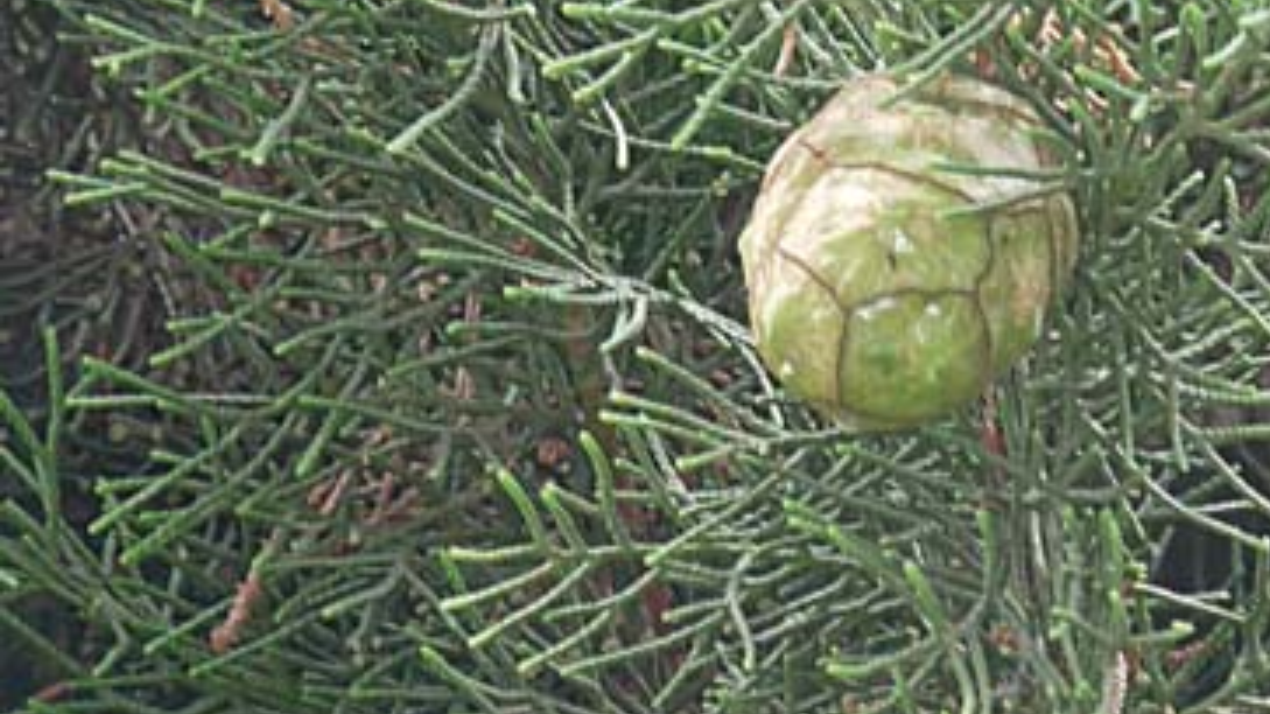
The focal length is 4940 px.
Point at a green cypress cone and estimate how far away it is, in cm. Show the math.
Position in the image: (907, 250)
Edges: (813, 404), (998, 89)
Span in pixels = √((998 - 813)² + (404 - 89)²) = 365 px
Actual span ≈ 3.1 cm
Distance from the camera = focal length × actual span / span in pixels = 4940 × 3.1 / 365 = 42.0 cm
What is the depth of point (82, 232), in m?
0.518
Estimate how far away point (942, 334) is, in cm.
41.8
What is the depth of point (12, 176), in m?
0.516
